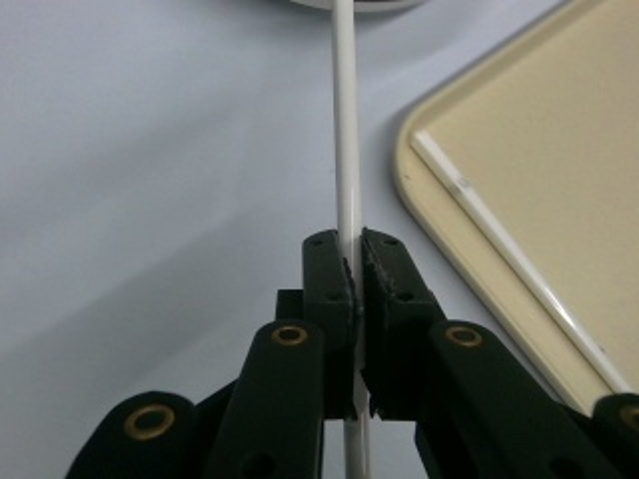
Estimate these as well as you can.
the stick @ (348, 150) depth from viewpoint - 9.9 cm
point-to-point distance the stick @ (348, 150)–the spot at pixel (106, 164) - 12.5 cm
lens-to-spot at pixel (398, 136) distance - 18.9 cm
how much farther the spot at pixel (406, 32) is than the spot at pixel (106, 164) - 4.1 cm
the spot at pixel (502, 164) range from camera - 20.5 cm
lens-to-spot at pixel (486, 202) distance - 19.9 cm
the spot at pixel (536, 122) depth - 21.5 cm
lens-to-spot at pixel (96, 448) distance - 4.8 cm
